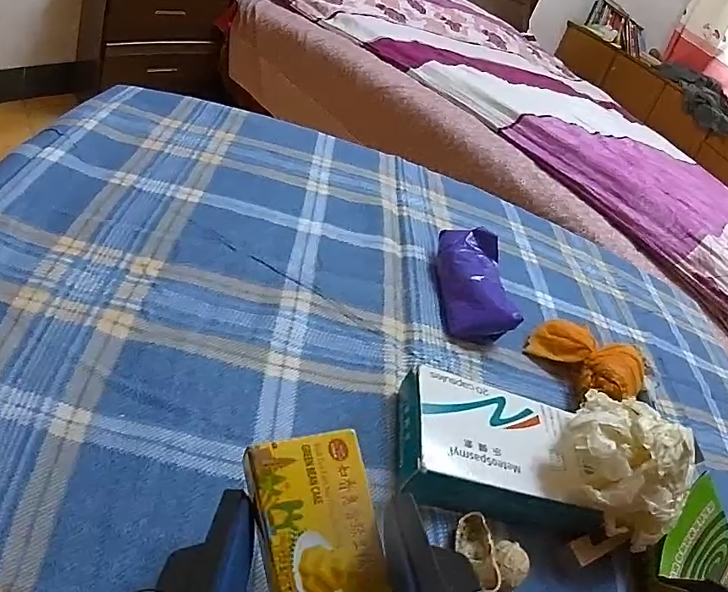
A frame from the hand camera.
Which of the yellow green bean cake box @ (319,525) and the spot at (583,31) is the camera farther from?
the spot at (583,31)
quick q: the spot at (329,484) farther from cam than the spot at (471,407)? Write 1 for yes and 0 for no.
0
Tell me the distance between the yellow green bean cake box @ (319,525) and the spot at (583,31).
146 inches
How far does the camera sit from the spot at (343,40)?
48 inches
